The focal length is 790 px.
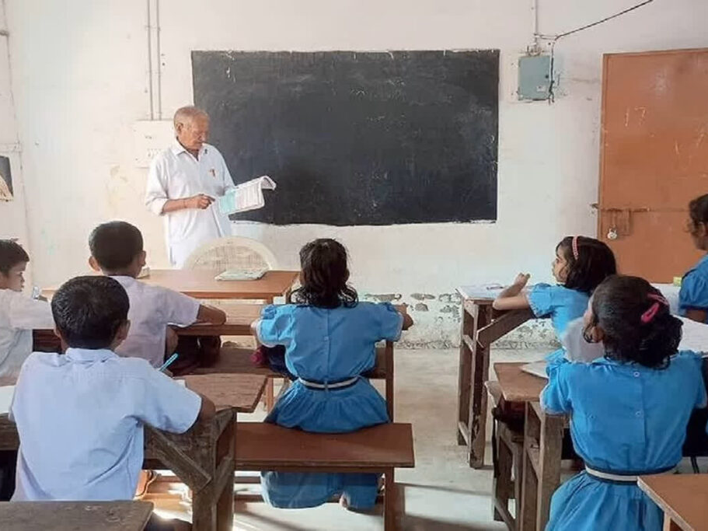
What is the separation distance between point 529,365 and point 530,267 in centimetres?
298

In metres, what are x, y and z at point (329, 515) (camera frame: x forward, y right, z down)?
(2.82, -0.09, 0.89)

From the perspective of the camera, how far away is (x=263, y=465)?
7.39ft

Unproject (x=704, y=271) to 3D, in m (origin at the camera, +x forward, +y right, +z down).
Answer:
(2.74, 1.20, 0.02)

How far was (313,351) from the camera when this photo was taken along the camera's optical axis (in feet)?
8.15

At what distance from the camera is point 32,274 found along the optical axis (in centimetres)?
530

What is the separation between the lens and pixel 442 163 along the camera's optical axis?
16.6 feet

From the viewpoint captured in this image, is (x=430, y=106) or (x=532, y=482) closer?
(x=532, y=482)

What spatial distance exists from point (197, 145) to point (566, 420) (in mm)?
3055

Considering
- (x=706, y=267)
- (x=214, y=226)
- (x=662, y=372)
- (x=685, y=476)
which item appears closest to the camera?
(x=685, y=476)

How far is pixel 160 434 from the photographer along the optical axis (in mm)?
1809

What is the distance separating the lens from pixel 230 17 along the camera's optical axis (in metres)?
4.96

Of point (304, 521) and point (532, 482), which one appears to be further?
point (304, 521)

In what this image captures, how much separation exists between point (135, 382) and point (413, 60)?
3756 mm

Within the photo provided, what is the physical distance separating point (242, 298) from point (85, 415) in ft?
5.25

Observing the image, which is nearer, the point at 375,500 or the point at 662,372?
the point at 662,372

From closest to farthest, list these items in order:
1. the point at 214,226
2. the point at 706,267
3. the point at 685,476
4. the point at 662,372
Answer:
the point at 685,476
the point at 662,372
the point at 706,267
the point at 214,226

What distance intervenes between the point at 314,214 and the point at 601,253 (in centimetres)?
283

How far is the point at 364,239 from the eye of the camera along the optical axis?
5.21 meters

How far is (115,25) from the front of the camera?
5001 mm

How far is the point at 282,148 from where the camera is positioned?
5.06 meters

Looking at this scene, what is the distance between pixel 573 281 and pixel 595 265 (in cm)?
9

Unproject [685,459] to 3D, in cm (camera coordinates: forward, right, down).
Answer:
(256, 106, 62)
